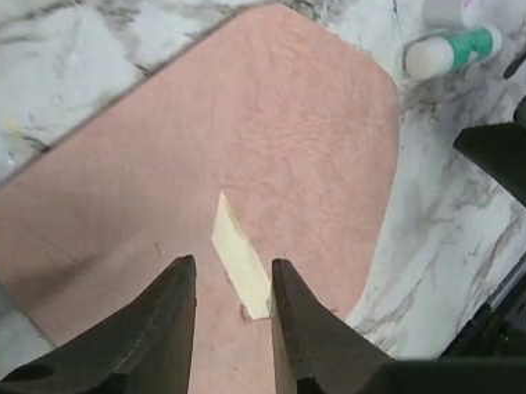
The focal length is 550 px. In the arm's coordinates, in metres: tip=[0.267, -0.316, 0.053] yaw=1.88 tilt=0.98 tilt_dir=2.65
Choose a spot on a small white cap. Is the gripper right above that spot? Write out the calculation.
Small white cap: at (451, 7)
Spot straight below the gripper: (145, 239)
Offset right in the image ~ 0.171 m
Offset up in the image ~ 0.081 m
Image right, in the arm's axes = (cos(yaw), sin(yaw)) = (cos(1.88), sin(1.88)) = (-0.304, 0.953)
Image up, in the arm's axes = (-sin(yaw), cos(yaw)) = (-0.953, -0.304)
Move = offset right * image right + offset up * image up = 0.171 * (-0.304, 0.953) + 0.081 * (-0.953, -0.304) = (-0.129, 0.138) m
Target = tip + move = (0.267, -0.316) + (-0.129, 0.138) = (0.138, -0.178) m
Distance to move = sqrt((-0.129)**2 + 0.138**2) = 0.189 m
Lined up (within 0.02 m)? 0.189 >= 0.02, so no
